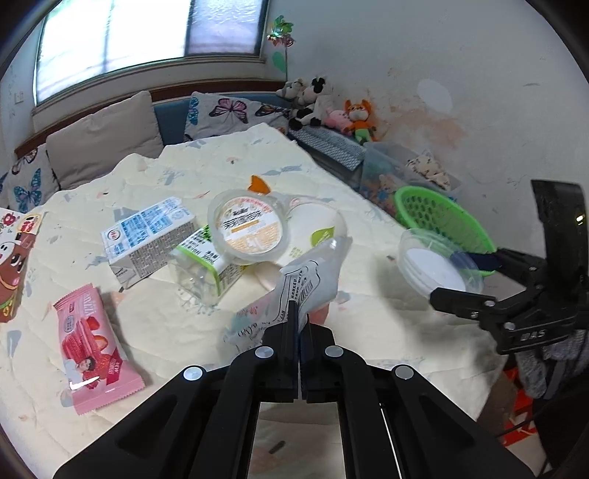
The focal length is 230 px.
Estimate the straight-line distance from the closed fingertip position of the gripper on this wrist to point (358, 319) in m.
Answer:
0.111

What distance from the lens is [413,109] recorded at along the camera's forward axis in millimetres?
857

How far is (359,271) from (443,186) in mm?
780

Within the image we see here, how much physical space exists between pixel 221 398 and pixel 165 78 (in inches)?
78.59

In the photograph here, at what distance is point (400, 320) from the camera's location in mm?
218

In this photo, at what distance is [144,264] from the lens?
198mm

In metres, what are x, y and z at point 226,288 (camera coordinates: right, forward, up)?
(-0.063, 0.206, -0.035)

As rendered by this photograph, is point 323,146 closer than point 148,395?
No

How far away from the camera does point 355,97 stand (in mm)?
1078

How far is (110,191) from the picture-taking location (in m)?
0.309

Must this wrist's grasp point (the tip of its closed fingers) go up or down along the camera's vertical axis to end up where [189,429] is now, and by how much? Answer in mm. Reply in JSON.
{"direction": "down", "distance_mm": 17}

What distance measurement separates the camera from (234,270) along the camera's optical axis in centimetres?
20.6

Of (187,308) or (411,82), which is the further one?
(411,82)

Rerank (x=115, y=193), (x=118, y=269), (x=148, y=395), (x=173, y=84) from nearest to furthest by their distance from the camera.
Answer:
(x=148, y=395), (x=118, y=269), (x=115, y=193), (x=173, y=84)

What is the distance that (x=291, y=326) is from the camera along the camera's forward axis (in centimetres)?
9.8

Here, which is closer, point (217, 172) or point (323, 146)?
point (217, 172)

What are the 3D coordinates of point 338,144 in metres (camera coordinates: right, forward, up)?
(0.235, 1.090, 0.557)

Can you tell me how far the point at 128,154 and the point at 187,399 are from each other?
1118 mm

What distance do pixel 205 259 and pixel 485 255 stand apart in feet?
0.899

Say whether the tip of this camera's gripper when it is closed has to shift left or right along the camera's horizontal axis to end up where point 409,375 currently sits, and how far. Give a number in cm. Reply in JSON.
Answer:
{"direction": "right", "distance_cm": 4.1}

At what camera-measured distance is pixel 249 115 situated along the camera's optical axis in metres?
1.046

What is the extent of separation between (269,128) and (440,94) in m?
0.865

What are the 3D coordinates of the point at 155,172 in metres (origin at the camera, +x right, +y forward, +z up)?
(-0.272, 0.365, 0.154)

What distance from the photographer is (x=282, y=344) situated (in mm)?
88

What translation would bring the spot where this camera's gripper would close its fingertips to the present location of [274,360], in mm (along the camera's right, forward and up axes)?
(-7, -54, -6)

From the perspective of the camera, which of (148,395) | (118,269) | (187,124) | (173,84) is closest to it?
(148,395)

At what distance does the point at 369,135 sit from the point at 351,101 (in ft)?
0.895
